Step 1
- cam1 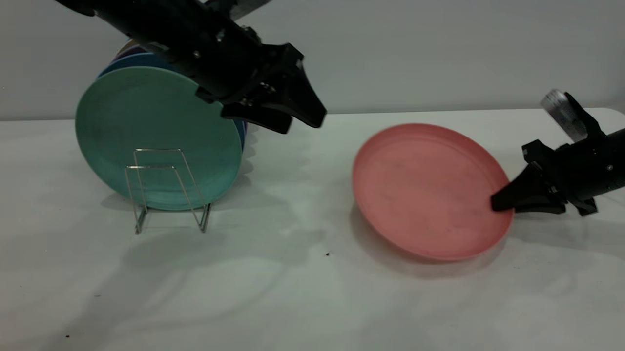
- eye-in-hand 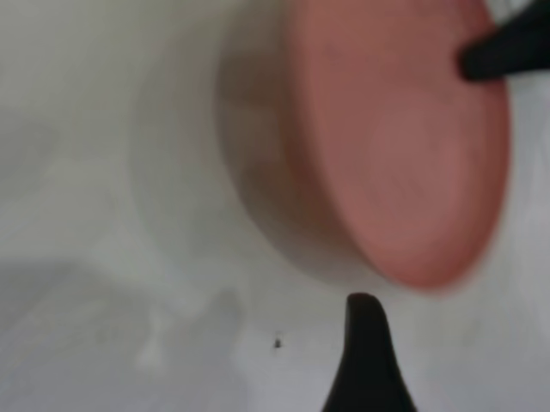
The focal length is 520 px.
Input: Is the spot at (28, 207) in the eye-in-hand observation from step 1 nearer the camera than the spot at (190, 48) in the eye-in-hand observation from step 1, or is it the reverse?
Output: The spot at (28, 207) in the eye-in-hand observation from step 1
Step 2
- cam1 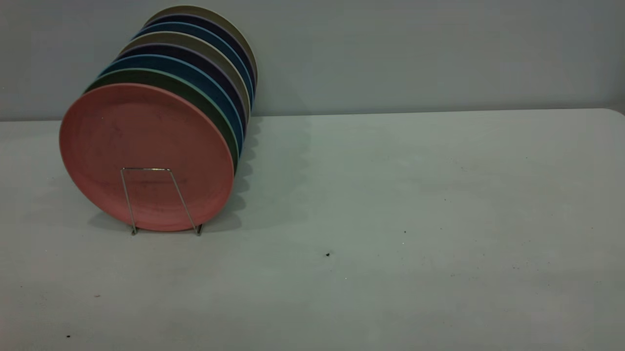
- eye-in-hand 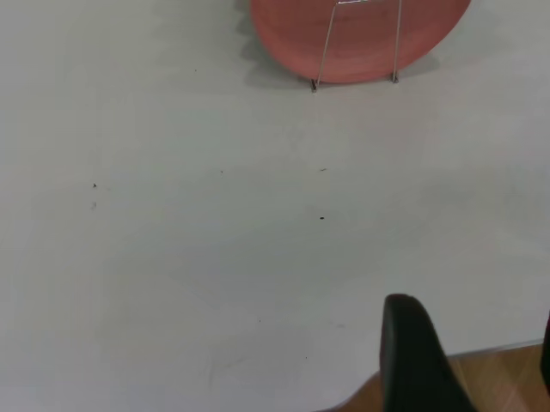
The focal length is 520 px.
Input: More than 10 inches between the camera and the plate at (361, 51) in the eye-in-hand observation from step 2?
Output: Yes
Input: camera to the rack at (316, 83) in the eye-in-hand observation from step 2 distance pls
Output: 21.1 inches
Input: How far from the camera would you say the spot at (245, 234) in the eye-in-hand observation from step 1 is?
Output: 11.1 inches
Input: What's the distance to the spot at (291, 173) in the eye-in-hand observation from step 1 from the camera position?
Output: 11.8 inches
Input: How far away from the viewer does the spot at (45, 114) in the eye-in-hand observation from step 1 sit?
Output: 9.5 inches
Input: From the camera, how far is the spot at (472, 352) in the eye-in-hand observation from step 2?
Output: 16.7 inches
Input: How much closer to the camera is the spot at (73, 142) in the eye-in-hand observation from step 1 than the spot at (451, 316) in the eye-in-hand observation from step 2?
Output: 7.4 inches
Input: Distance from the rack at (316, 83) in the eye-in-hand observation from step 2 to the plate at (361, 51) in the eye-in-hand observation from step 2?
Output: 2.1 inches
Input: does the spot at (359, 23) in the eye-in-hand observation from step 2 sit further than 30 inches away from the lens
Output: No
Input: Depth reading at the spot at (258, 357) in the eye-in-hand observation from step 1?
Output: 10.9 inches
